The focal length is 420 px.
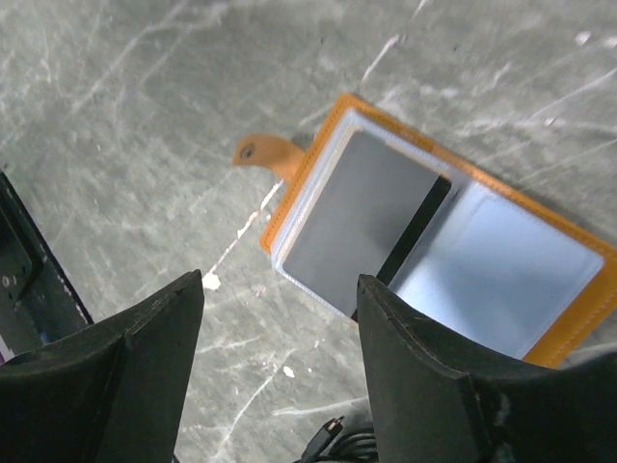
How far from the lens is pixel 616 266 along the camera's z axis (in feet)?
0.563

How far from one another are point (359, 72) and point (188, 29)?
5.24 inches

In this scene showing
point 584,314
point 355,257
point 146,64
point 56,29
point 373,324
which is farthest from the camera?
point 56,29

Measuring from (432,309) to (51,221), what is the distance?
34.6 cm

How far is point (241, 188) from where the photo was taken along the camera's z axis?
0.883ft

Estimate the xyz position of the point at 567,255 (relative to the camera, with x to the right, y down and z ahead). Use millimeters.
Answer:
(105, 10, 173)

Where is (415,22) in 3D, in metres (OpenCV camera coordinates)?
(0.054, -0.105, 0.211)

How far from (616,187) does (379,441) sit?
0.489 feet

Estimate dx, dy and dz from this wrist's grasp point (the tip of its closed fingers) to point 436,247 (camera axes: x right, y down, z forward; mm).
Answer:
(71, -10, 51)

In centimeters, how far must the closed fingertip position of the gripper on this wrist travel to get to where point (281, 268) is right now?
8.4

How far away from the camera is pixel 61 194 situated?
36.6 centimetres

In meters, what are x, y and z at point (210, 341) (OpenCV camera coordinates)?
(-0.069, 0.077, 0.291)

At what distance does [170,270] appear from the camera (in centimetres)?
30.6

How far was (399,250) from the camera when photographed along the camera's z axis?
0.673 ft

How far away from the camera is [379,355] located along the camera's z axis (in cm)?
10.6

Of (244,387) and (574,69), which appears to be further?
(244,387)

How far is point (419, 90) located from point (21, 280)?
1.289ft

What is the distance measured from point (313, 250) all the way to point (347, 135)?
0.203ft

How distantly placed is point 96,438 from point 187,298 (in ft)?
0.192

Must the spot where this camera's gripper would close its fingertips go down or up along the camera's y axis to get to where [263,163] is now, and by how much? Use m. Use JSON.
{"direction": "up", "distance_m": 0.057}

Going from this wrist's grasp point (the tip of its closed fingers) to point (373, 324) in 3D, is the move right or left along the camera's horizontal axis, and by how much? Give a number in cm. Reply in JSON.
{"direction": "right", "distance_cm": 2.8}

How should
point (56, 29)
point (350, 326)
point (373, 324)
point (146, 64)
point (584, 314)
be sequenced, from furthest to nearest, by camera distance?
point (56, 29) > point (146, 64) > point (350, 326) > point (584, 314) > point (373, 324)

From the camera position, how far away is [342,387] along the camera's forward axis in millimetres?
244

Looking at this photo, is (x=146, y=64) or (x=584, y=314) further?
(x=146, y=64)

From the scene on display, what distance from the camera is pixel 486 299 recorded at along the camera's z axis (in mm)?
191

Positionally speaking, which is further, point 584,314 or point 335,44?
point 335,44

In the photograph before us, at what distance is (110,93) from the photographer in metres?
0.324
